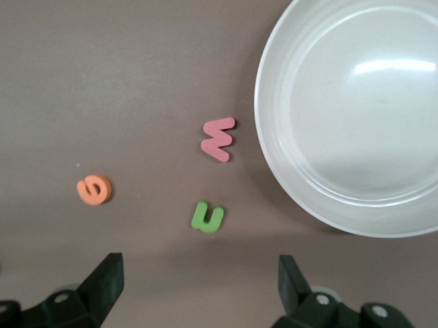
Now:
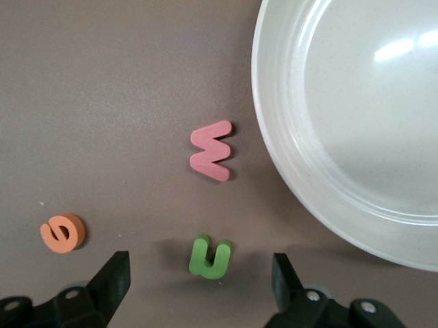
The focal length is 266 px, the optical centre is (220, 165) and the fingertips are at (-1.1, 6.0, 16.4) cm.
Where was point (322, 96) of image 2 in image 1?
[302, 108]
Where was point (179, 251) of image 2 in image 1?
[185, 210]
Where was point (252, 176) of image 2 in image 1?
[245, 160]
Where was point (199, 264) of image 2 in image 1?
[199, 221]
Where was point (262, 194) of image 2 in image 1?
[251, 174]
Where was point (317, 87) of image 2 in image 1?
[299, 101]
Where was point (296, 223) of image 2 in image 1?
[273, 196]
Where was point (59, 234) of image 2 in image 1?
[92, 190]
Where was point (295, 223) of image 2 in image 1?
[272, 196]
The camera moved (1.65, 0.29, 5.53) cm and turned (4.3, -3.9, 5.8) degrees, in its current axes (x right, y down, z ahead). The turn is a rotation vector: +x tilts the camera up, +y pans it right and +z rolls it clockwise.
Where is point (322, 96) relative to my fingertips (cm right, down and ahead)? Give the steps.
Same point in image 1: (302, 108)
Lens distortion: small
Without the rotation = (302, 108) rotated by (-4.3, 3.9, -5.8) degrees = (316, 119)
Disparity in y = 119 − 96 = 23 px
Pixels from centre = 119 − 165 = -46 px
Depth = (focal length × move down − pixels from centre × move ahead) / disparity = (266 × 0.29 − (-46) × 5.53) / 23 = (77.14 − (-254.38)) / 23 = 331.52 / 23 = 14.4 cm
Right of the camera = (x − centre x) × depth / focal length = (322 − 220) × 14.4 / 266 = 5.5 cm
Down from the camera = (y − centre y) × depth / focal length = (96 − 165) × 14.4 / 266 = -3.7 cm
From the fingertips = (right, down, depth) − fingertips = (5.5, -3.7, 14.4) − (-1.1, 6.0, 16.4) = (6.6, -9.7, -2.0) cm
Between the fingers? no
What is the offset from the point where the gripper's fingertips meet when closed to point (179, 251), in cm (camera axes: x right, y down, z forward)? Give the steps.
Same point in image 1: (185, 210)
Lens distortion: small
Without the rotation = (185, 210) rotated by (-4.3, 3.9, -5.8) degrees = (209, 233)
Disparity in x = 209 − 179 = 30 px
Pixels from centre = 209 − 220 = -11 px
Depth = (focal length × move right − pixels from centre × move ahead) / disparity = (266 × 1.65 − (-11) × 5.53) / 30 = (438.9 − (-60.83)) / 30 = 499.73 / 30 = 16.7 cm
Right of the camera = (x − centre x) × depth / focal length = (179 − 220) × 16.7 / 266 = -2.6 cm
Down from the camera = (y − centre y) × depth / focal length = (251 − 165) × 16.7 / 266 = 5.4 cm
From the fingertips = (right, down, depth) − fingertips = (-2.6, 5.4, 16.7) − (-1.1, 6.0, 16.4) = (-1.5, -0.6, 0.3) cm
Between the fingers? yes
